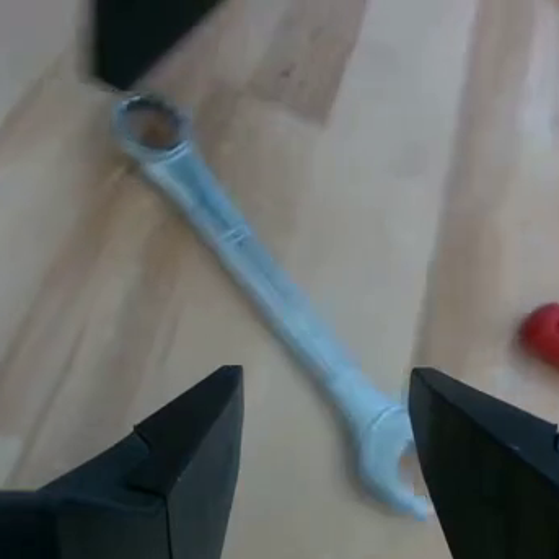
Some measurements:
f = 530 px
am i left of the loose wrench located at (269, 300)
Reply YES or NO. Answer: NO
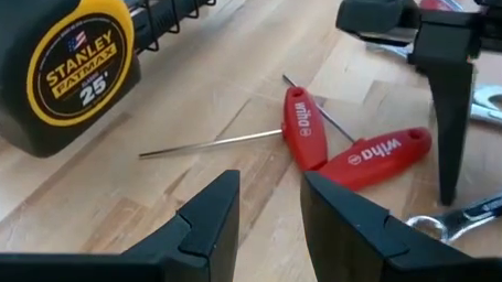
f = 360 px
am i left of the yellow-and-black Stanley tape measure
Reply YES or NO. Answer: NO
